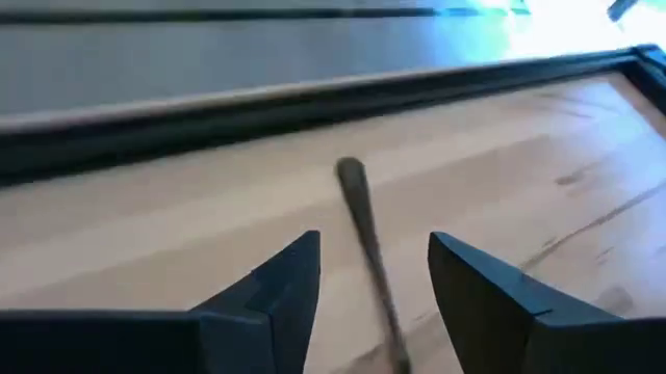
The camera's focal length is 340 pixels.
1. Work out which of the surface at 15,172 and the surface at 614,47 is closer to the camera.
The surface at 15,172
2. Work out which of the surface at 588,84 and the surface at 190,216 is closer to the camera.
The surface at 190,216
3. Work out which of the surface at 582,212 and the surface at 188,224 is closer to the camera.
The surface at 188,224
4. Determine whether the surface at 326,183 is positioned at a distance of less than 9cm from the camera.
No
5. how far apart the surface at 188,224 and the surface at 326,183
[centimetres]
8.7cm
